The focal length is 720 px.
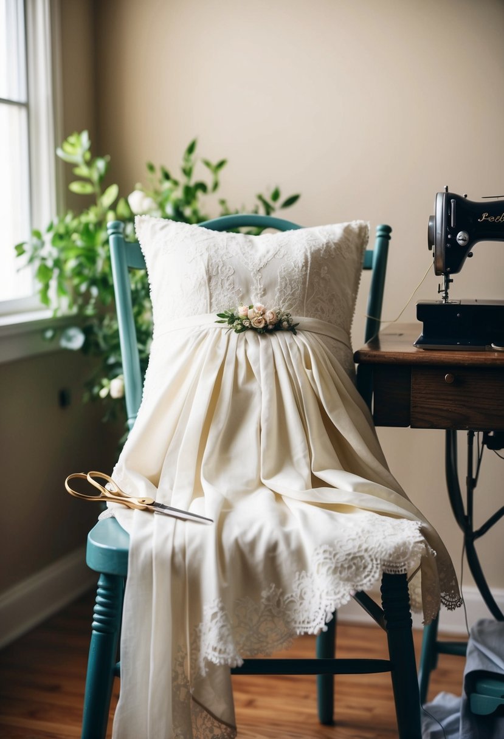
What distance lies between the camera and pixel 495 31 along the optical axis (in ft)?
6.19

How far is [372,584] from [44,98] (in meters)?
1.67

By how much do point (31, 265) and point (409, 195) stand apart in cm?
108

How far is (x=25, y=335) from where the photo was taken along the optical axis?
1957 mm

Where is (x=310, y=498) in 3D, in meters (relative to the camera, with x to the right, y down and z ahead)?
(0.09, 0.21, 1.16)

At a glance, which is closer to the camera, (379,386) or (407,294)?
(379,386)

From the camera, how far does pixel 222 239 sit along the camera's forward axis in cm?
142

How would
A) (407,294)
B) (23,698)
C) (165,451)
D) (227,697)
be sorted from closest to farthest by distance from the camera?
1. (227,697)
2. (165,451)
3. (23,698)
4. (407,294)

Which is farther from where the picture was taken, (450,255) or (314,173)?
(314,173)

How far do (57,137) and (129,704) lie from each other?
1604 millimetres

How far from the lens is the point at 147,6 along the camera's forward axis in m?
2.15

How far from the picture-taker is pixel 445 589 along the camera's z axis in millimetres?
1189

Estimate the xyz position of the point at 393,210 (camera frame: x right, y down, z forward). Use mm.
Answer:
(395, -445, 2025)

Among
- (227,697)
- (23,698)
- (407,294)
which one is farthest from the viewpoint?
(407,294)

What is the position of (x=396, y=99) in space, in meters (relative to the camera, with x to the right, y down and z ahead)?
(0.39, -0.74, 1.97)

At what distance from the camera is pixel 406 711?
1.09 metres

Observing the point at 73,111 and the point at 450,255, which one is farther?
the point at 73,111

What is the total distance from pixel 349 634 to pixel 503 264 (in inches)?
44.4

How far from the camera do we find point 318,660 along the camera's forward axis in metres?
1.16

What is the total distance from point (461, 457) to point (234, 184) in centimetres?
104

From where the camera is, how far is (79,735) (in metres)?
1.59

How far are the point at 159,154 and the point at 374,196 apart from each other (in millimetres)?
672

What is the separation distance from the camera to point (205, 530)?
1059mm
